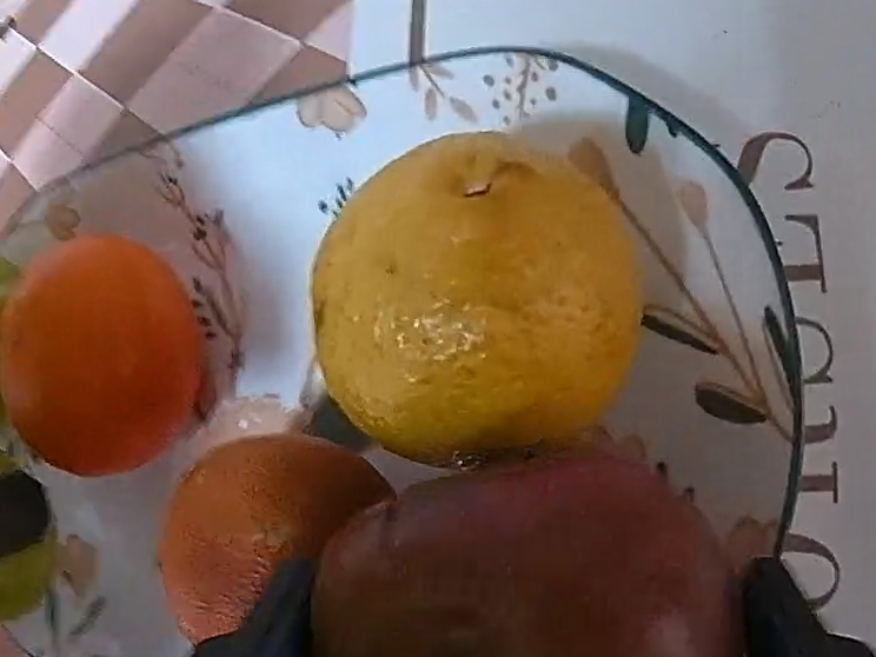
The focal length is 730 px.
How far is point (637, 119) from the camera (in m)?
0.14
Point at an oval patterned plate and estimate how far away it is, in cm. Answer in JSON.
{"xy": [237, 198], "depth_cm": 18.9}
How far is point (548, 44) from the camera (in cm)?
18.1
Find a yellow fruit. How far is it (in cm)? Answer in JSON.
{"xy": [478, 299], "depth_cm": 10.5}
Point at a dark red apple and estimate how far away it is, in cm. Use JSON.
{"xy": [524, 635], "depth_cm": 8.2}
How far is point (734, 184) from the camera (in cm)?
13.4
